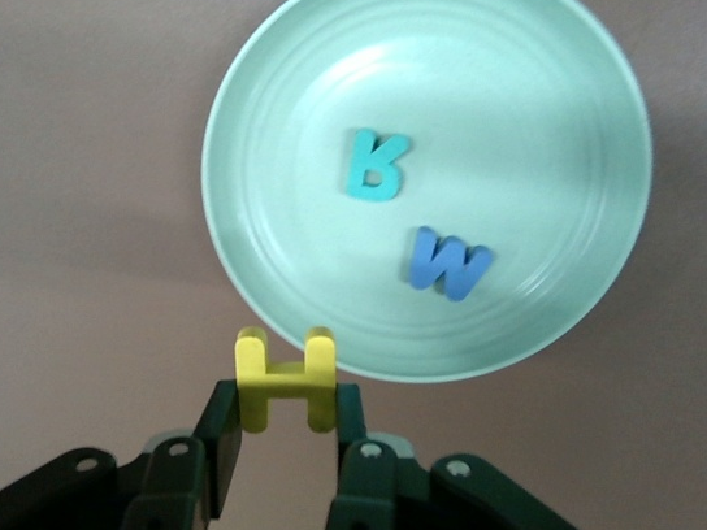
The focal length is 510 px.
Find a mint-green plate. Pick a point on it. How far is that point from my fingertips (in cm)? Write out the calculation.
Where the fingertips would meet: at (286, 425), depth ≈ 16.4 cm
Mint-green plate: at (460, 53), depth ≈ 22.6 cm
Forward = object depth − fingertip depth = 22.6 − 16.4 = 6.2 cm
Right of the fingertips ≈ 7.4 cm
Down from the fingertips ≈ -14.4 cm
Straight-line distance = √(forward² + right² + down²) = √(6.2² + 7.4² + (-14.4)²) = 17.3 cm
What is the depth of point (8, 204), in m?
0.295
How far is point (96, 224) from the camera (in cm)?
29.0
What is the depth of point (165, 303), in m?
0.300
